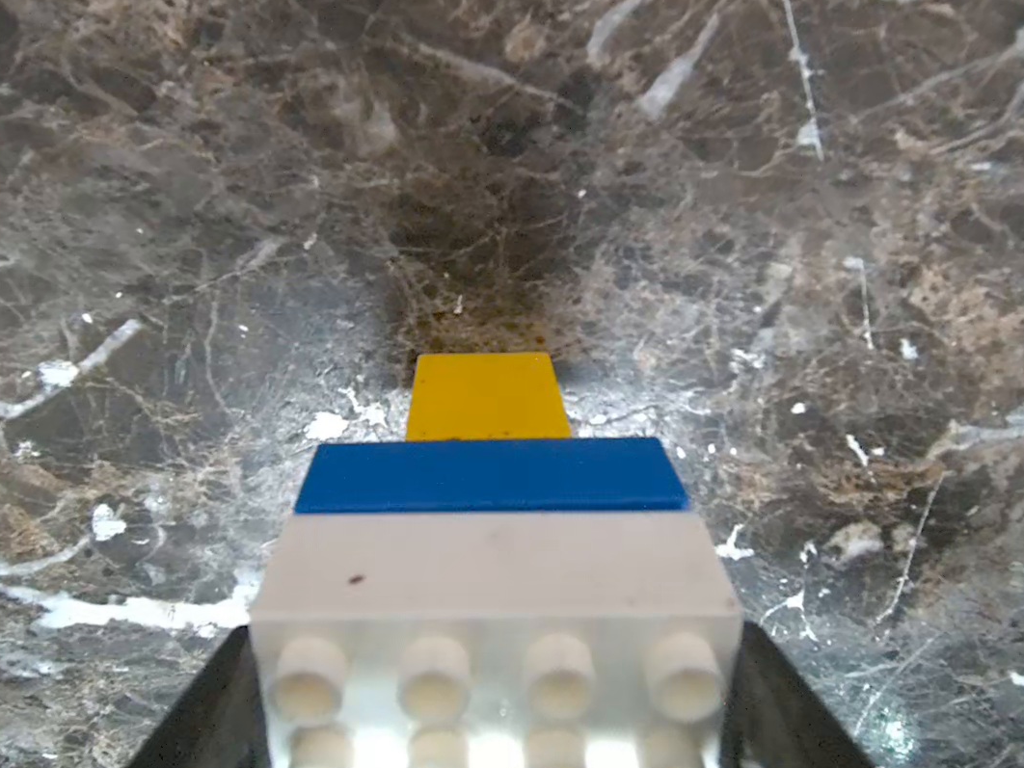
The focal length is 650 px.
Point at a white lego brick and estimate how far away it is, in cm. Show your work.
Location: (489, 655)
Endpoints: (261, 665), (732, 662)
Apparent span = sqrt((732 - 261)^2 + (665 - 662)^2) = 471 px
Physical span: about 6.1 cm
Depth = focal length * physical span / apparent span = 650 * 6.1 / 471 = 8.4 cm
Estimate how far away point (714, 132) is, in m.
0.144
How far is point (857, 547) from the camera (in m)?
0.178
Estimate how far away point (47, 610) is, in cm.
17.4
